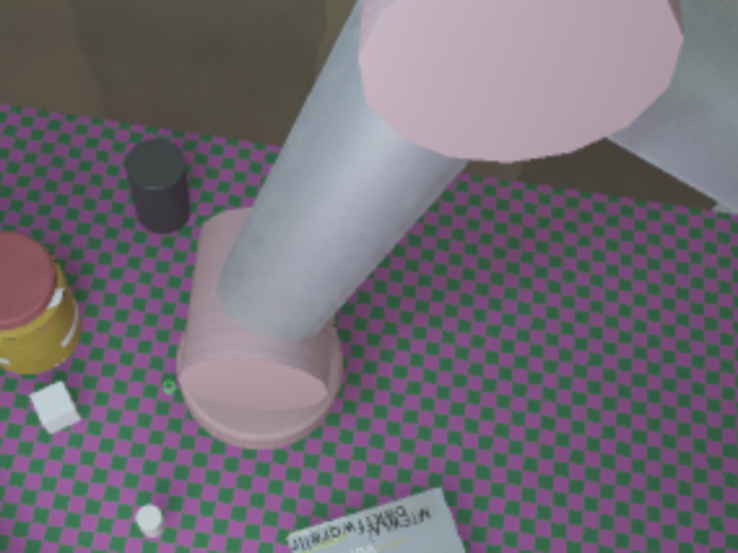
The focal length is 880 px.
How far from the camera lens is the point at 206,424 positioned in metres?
0.70

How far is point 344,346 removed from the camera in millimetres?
769

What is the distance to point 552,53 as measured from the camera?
304 mm

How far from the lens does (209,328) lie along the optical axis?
58.1cm

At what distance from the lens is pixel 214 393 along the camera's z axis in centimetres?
62.8
